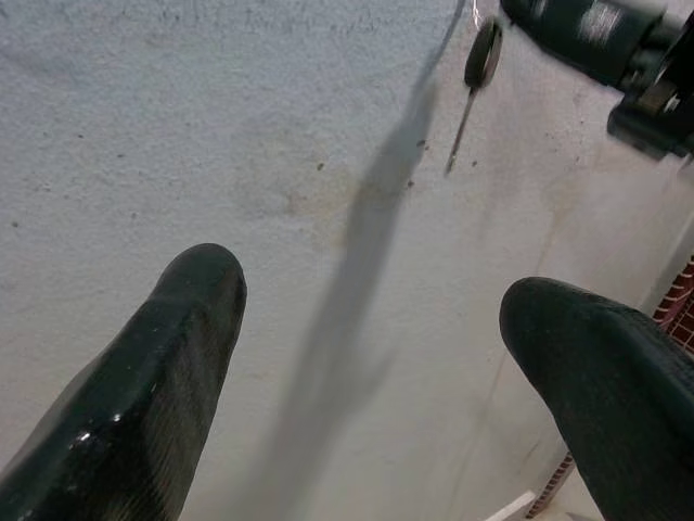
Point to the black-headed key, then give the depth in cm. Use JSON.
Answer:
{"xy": [482, 56], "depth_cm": 24.0}

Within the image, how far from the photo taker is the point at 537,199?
35.8cm

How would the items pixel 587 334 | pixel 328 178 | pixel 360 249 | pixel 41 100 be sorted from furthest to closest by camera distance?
pixel 360 249, pixel 328 178, pixel 41 100, pixel 587 334

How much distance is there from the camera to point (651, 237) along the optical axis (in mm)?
516

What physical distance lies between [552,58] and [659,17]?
0.134 feet

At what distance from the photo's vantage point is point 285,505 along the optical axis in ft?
1.333

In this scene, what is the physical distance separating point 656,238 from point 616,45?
1.461ft

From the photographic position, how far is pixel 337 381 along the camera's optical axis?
1.156 ft

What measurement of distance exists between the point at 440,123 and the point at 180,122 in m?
0.152

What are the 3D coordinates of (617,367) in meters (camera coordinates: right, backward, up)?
(0.042, -0.067, -0.016)

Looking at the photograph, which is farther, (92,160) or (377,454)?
(377,454)

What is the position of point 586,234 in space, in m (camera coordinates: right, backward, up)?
(0.236, -0.429, 0.027)

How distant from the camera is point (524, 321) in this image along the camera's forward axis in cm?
9.6

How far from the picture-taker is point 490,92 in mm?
274

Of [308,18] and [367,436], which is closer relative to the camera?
[308,18]

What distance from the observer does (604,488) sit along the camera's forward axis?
2.77 inches

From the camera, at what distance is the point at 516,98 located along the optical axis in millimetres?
287

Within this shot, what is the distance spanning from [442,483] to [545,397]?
1.926 ft
